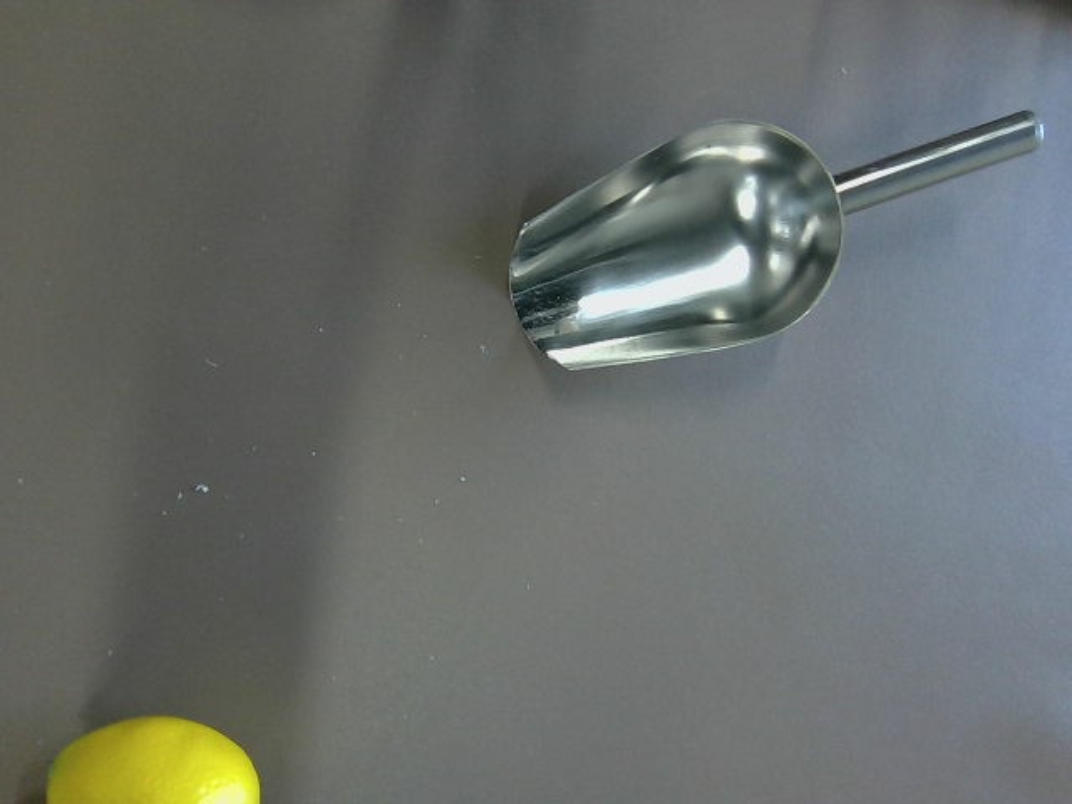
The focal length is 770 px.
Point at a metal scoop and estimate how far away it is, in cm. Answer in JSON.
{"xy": [680, 252], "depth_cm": 35.2}
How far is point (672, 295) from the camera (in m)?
0.35
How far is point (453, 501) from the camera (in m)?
0.37
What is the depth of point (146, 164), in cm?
34.9
